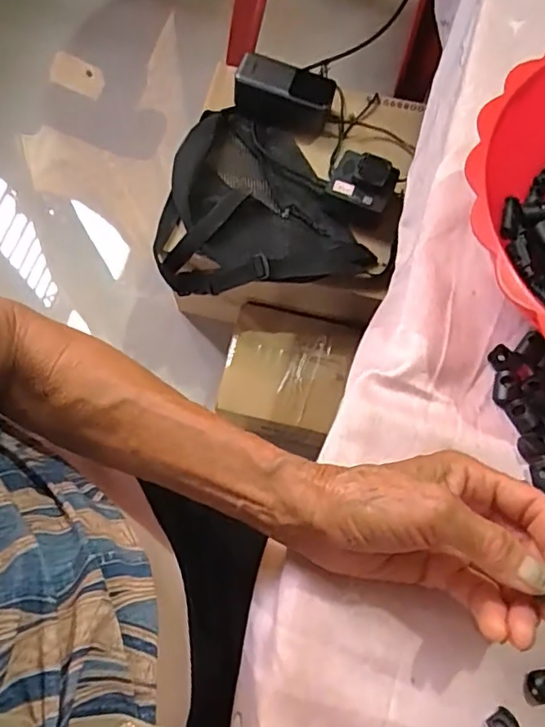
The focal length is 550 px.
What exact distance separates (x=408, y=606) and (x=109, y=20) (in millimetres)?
1365

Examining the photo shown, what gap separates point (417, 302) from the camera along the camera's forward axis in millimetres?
373

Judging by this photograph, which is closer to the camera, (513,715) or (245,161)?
(513,715)

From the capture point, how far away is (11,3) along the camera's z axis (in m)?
1.175

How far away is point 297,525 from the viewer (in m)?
0.275

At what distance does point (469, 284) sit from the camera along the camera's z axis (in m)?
0.375

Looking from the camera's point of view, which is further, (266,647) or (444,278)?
(444,278)

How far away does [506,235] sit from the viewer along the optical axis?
36.8 centimetres

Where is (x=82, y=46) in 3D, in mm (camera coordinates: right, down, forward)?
(-445, -740, 1316)

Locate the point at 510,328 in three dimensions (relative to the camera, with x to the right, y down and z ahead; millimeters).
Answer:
(157, -23, 365)

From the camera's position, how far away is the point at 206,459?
0.304m

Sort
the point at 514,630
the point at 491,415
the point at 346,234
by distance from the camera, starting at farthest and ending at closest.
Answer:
the point at 346,234
the point at 491,415
the point at 514,630

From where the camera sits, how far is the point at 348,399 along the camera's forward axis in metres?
0.344

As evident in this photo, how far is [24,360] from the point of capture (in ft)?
1.051

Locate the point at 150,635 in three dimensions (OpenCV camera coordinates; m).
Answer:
(-0.065, 0.145, 0.291)

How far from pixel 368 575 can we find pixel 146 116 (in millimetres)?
1582

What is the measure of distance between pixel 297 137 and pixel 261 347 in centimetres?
31.4

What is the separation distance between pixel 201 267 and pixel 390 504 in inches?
21.06

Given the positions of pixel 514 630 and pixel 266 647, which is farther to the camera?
pixel 266 647

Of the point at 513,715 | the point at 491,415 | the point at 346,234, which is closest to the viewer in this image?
the point at 513,715

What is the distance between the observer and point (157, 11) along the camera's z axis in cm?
123.2

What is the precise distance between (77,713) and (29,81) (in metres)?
1.518

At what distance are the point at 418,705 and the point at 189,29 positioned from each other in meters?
1.406
